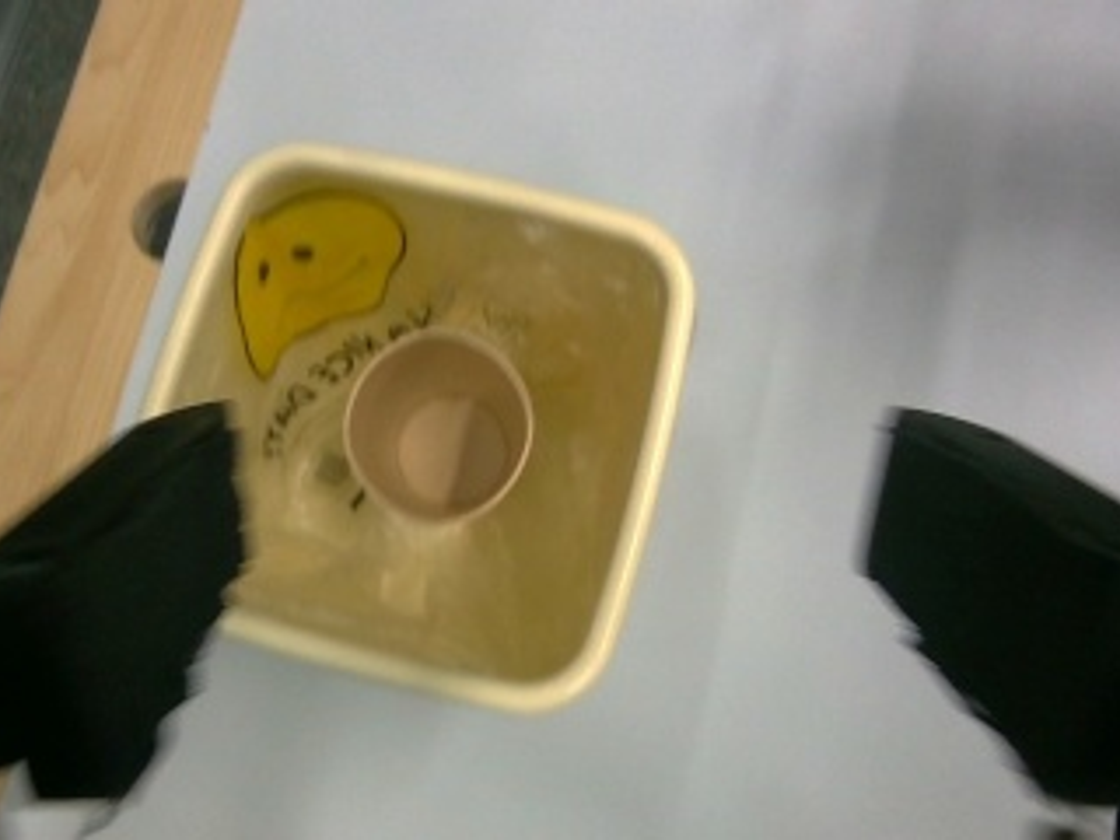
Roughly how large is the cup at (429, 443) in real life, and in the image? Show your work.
True size ≈ 8.1 cm
Endpoints: (398, 507), (481, 341)
Apparent size = √((481 − 398)² + (507 − 341)²) = 186 px
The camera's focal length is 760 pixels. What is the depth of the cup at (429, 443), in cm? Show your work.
Distance from the camera = focal length × true size ÷ apparent size = 760 × 8.1 ÷ 186 = 33.1 cm
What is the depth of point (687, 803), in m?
0.346
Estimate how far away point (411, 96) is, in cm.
41.2
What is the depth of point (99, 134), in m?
0.443
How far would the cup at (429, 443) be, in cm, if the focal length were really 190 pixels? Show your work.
Distance from the camera = focal length × true size ÷ apparent size = 190 × 8.1 ÷ 186 = 8.3 cm
